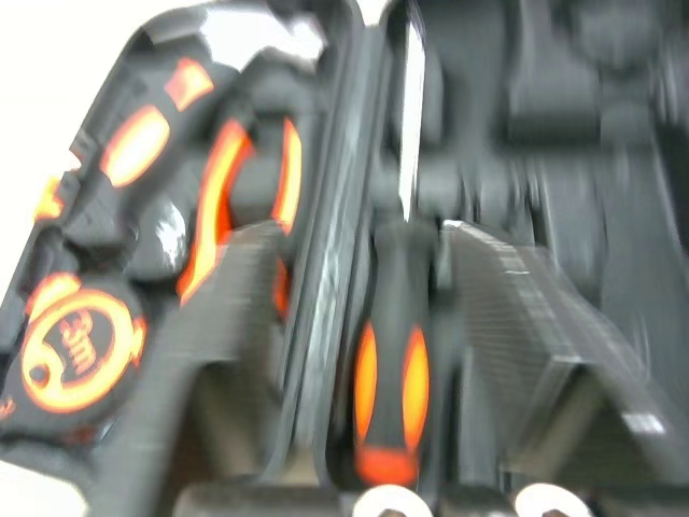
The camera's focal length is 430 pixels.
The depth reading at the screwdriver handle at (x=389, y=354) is 13.1 cm.
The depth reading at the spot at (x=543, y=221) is 15.6 cm.
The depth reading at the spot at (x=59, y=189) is 18.7 cm.
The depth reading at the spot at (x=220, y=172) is 18.3 cm.
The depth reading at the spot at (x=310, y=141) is 18.1 cm.
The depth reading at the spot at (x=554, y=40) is 18.7 cm.
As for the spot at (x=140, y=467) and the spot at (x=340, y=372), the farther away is the spot at (x=340, y=372).
